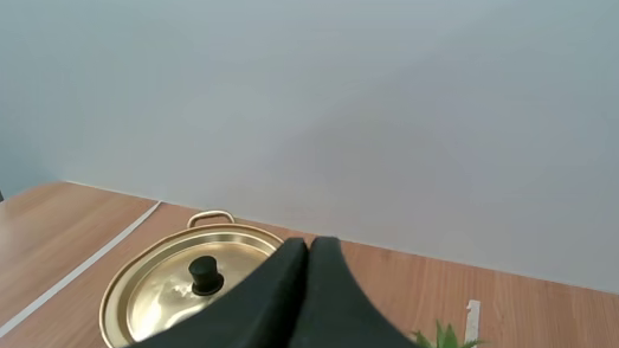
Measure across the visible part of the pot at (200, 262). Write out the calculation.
Real size ≈ 15.8 cm
Edge pixels: (101, 331), (249, 226)
Size in pixels = √((249 − 101)² + (331 − 226)²) = 181 px
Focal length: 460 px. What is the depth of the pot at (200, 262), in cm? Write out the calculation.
Distance from the camera = focal length × real size ÷ size in pixels = 460 × 15.8 ÷ 181 = 40.2 cm
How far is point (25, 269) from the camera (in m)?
0.533
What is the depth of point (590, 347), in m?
0.449
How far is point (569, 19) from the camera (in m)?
0.416
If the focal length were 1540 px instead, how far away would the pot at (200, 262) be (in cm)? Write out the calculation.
Distance from the camera = focal length × real size ÷ size in pixels = 1540 × 15.8 ÷ 181 = 134.4 cm
